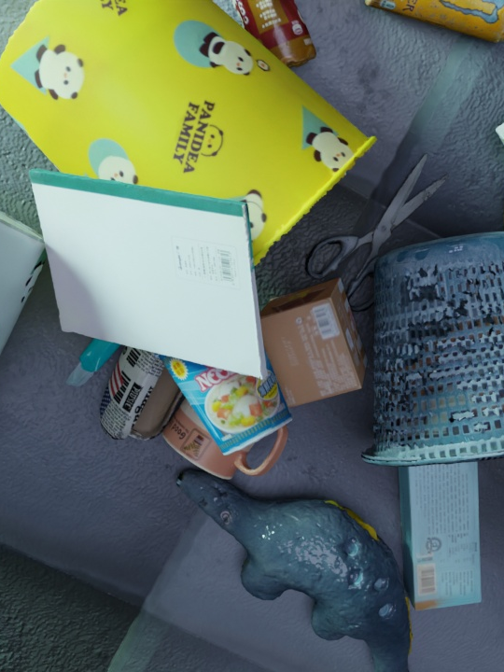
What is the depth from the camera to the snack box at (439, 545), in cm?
91.7
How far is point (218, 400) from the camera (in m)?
0.716
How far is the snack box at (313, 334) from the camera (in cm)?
83.4
